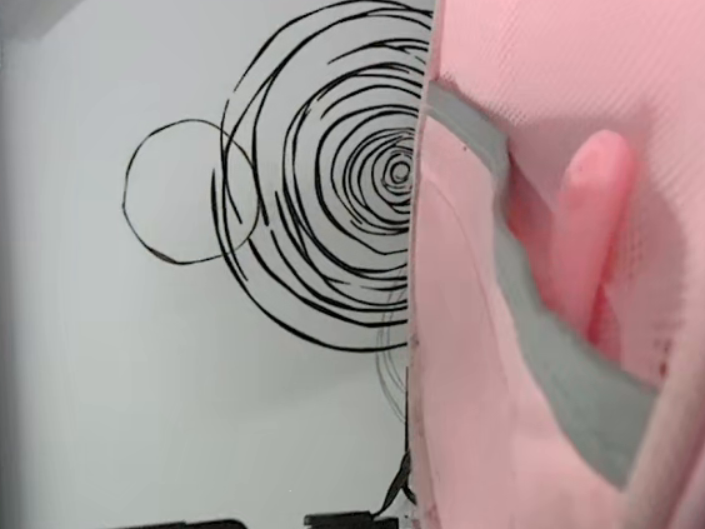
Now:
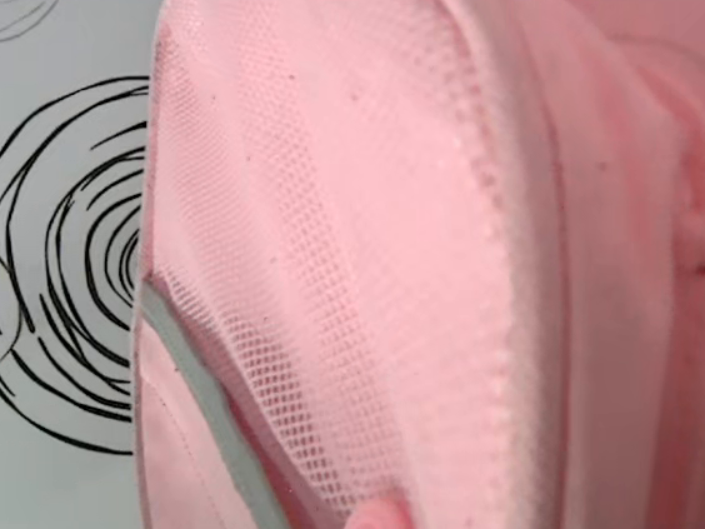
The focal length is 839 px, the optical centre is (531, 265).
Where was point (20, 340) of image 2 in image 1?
[256, 231]
